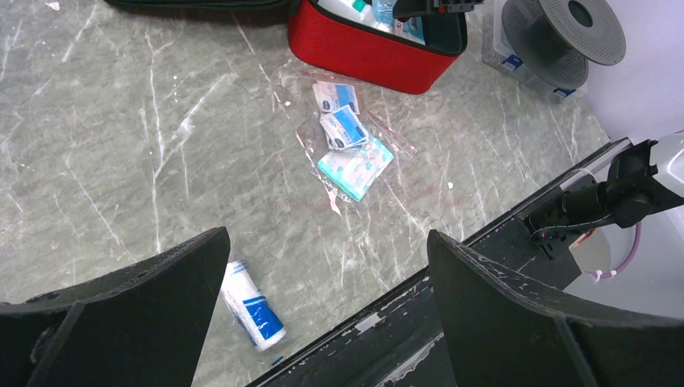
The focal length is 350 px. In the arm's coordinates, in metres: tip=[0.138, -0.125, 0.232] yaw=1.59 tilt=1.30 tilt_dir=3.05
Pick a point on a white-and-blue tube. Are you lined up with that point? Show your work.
White-and-blue tube: at (252, 305)
Going straight down, the gripper lands at: (253, 289)
Error right in the picture ≈ 0.001 m
Error up in the picture ≈ -0.013 m
Picture right, in the arm's axes = (cos(yaw), sin(yaw)) = (cos(1.59), sin(1.59)) = (-0.019, 1.000)
Picture up, in the arm's axes = (-sin(yaw), cos(yaw)) = (-1.000, -0.019)
Move = error right × picture right + error up × picture up = 0.001 × (-0.019, 1.000) + (-0.013) × (-1.000, -0.019) = (0.013, 0.001) m
Target = tip + move = (0.138, -0.125) + (0.013, 0.001) = (0.151, -0.124) m
Distance to move = √(0.013² + 0.001²) = 0.013 m
Lined up (within 0.02 m)? 0.013 < 0.02, so yes
